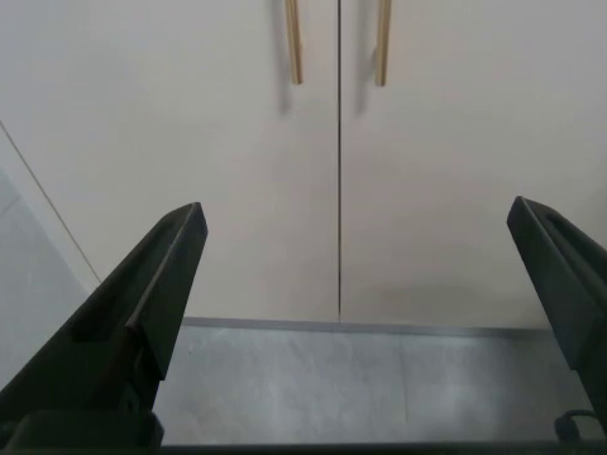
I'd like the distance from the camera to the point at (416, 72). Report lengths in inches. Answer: About 14.8 in
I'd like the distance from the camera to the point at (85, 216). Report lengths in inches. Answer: About 21.4 in
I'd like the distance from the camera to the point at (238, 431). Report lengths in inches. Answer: About 26.5 in
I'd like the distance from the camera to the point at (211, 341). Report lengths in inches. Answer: About 31.3 in
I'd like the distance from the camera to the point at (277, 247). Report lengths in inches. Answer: About 22.2 in
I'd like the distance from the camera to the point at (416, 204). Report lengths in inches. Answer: About 19.3 in
